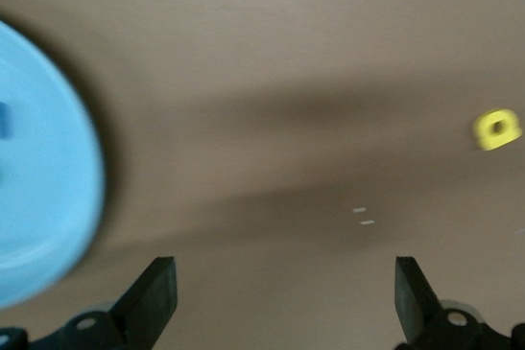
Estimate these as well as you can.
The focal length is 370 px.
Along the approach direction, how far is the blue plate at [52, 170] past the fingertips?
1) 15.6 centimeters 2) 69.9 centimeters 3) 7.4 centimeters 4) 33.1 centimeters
3)

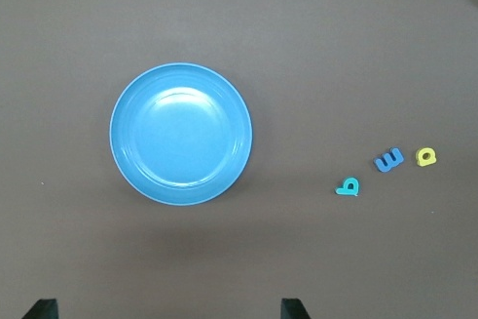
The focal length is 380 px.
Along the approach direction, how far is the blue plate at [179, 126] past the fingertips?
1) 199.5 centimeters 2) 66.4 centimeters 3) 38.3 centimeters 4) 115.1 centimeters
3)

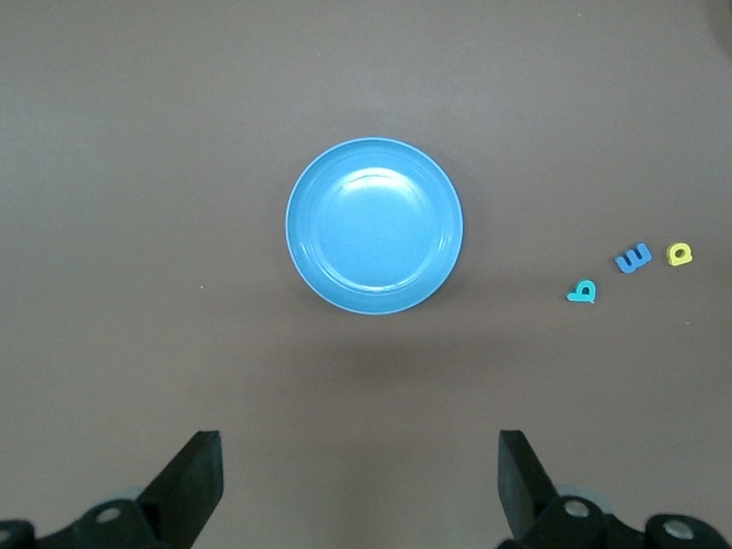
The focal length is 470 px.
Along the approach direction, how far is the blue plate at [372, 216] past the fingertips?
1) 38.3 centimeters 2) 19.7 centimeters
1)

